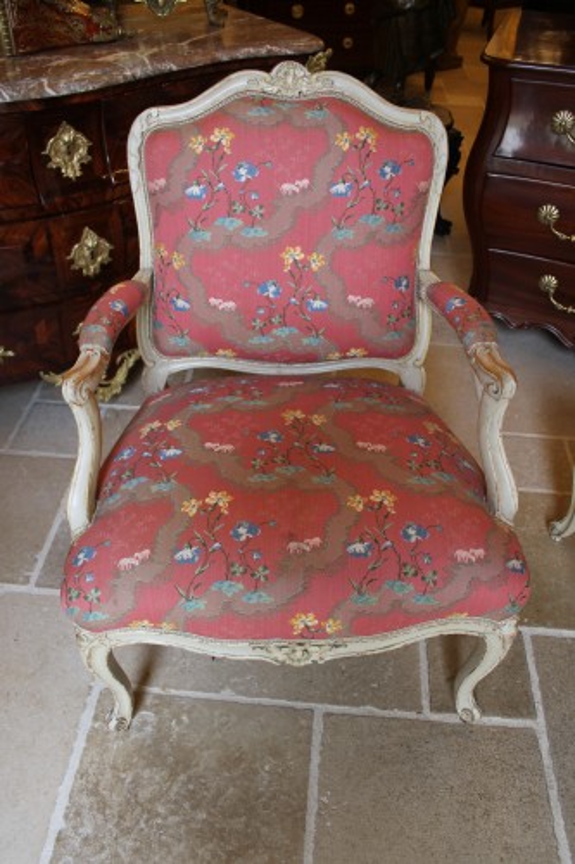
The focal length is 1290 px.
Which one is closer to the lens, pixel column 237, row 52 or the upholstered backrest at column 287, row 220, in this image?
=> upholstered backrest at column 287, row 220
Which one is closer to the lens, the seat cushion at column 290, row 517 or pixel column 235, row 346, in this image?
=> seat cushion at column 290, row 517
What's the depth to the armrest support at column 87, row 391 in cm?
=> 200
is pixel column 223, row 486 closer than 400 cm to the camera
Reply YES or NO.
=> YES
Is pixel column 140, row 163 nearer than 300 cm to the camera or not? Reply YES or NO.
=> YES
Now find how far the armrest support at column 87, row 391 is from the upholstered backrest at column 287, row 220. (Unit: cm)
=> 47
